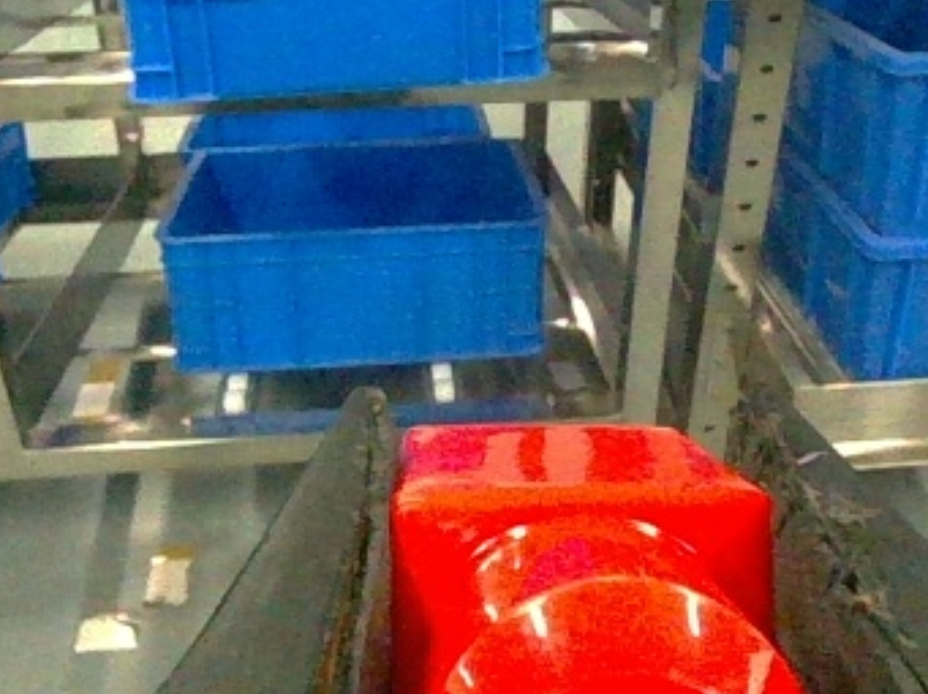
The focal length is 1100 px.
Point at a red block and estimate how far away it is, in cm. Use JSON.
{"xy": [575, 638], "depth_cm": 6.8}
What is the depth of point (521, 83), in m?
0.91
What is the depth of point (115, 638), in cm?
122.6
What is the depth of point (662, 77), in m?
0.96
